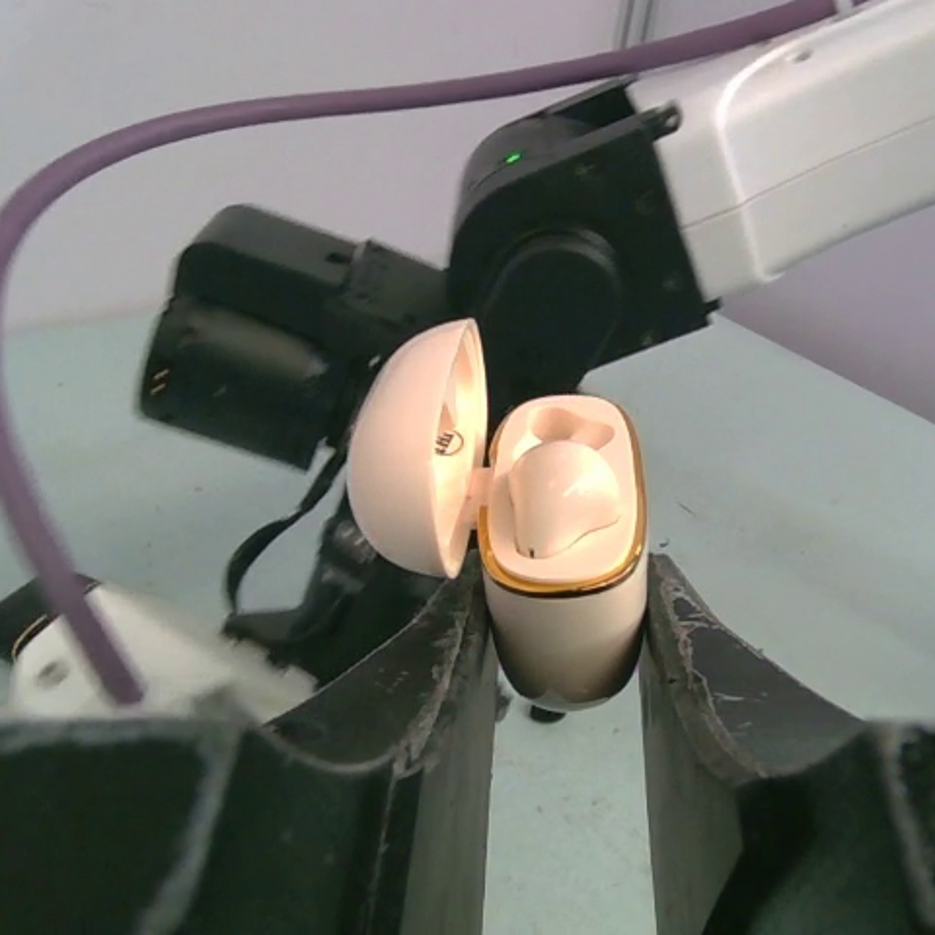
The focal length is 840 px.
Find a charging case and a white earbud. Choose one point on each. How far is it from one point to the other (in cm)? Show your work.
Charging case: pixel (431, 486), depth ≈ 10.0 cm
White earbud: pixel (563, 486), depth ≈ 10.8 cm
Offset across the image ≈ 1.6 cm
Depth offset = 10.8 − 10.0 = 0.8 cm
Distance = √(offset across the image² + depth offset²) = √(1.6² + 0.8²) = 1.8 cm
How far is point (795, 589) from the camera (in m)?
0.538
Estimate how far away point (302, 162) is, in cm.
72.5
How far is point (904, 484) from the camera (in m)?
0.677
